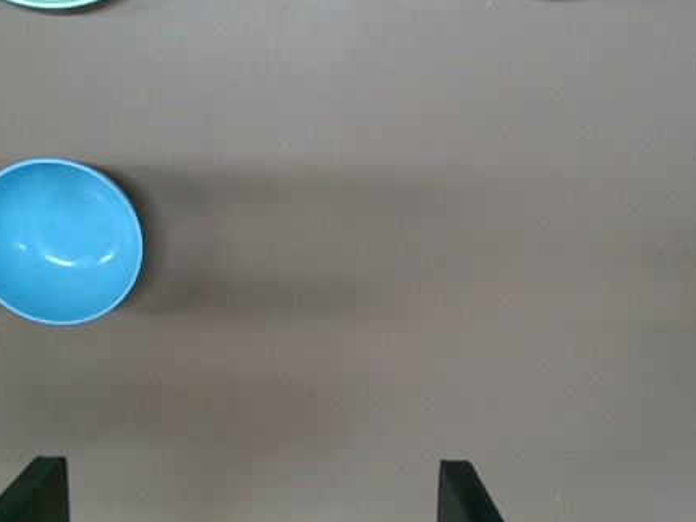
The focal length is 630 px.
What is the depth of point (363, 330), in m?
0.579
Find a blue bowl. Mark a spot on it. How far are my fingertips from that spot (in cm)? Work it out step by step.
Where the fingertips would meet: at (257, 473), depth ≈ 16.4 cm
Blue bowl: at (55, 241), depth ≈ 53.9 cm
Forward = object depth - fingertip depth = 53.9 - 16.4 = 37.5 cm
Right of the fingertips ≈ -19.7 cm
Down from the fingertips ≈ -5.8 cm
Straight-line distance = √(forward² + right² + down²) = √(37.5² + (-19.7)² + (-5.8)²) = 42.8 cm
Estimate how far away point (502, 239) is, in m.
0.558
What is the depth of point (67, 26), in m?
0.490
